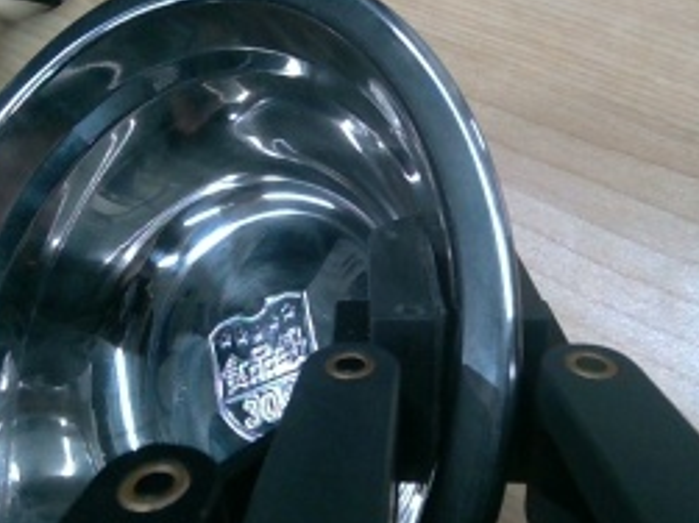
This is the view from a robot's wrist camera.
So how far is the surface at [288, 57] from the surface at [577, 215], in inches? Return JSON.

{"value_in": 3}

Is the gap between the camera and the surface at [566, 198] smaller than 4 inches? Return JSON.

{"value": false}

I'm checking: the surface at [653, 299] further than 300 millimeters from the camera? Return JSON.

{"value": false}

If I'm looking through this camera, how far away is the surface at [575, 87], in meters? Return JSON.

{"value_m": 0.17}

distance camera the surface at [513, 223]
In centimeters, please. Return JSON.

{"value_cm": 16}

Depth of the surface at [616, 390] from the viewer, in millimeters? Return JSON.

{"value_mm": 67}

